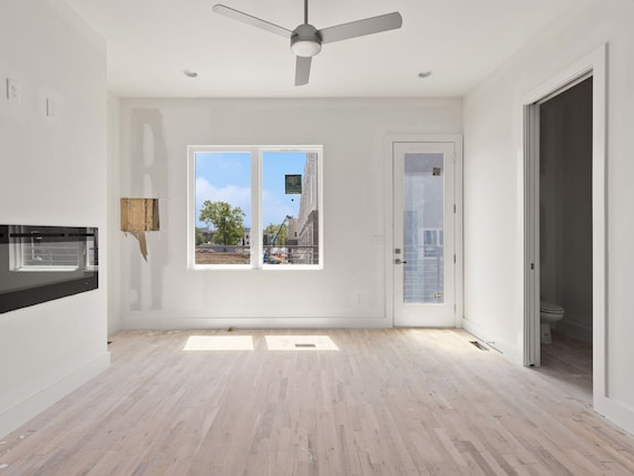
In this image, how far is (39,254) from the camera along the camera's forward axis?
7.94 feet

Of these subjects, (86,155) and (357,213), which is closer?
(86,155)

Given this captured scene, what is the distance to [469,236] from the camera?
445 centimetres

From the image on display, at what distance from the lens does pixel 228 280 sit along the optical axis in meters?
4.56

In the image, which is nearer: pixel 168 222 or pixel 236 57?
pixel 236 57

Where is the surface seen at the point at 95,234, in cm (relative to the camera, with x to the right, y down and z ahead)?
(-178, -3, 306)

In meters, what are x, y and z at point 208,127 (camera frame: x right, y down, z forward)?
(-1.28, -1.31, 4.54)

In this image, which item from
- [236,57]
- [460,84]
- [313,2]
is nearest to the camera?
[313,2]

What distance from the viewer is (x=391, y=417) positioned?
7.78 ft

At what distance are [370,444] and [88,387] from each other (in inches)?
83.5

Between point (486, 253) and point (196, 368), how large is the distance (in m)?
3.03

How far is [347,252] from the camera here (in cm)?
459

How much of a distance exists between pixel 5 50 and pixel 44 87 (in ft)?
1.12

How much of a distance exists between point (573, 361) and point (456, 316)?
133 cm

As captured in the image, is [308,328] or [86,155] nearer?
[86,155]

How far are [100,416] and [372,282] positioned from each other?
3050mm

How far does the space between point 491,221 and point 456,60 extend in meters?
1.58

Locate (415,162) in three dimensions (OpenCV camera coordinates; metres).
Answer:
(1.17, -0.91, 4.63)

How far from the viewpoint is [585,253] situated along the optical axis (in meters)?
4.34

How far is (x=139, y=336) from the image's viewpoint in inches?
166

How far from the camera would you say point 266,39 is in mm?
3150

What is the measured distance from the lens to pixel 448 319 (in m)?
4.63

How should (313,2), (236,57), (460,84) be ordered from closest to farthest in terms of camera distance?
(313,2) < (236,57) < (460,84)
